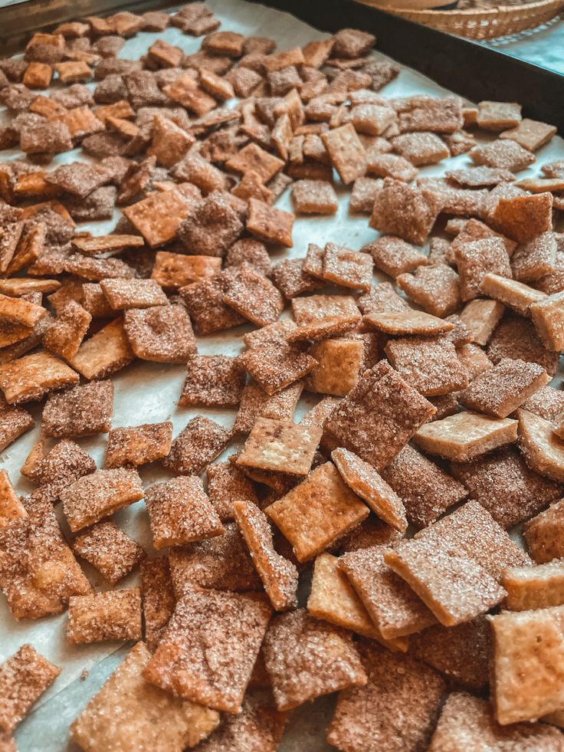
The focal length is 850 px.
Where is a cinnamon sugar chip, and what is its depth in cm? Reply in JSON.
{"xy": [193, 648], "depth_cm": 17.2}
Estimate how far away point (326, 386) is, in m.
0.228
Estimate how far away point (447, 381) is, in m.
0.218
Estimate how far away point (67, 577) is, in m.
0.189
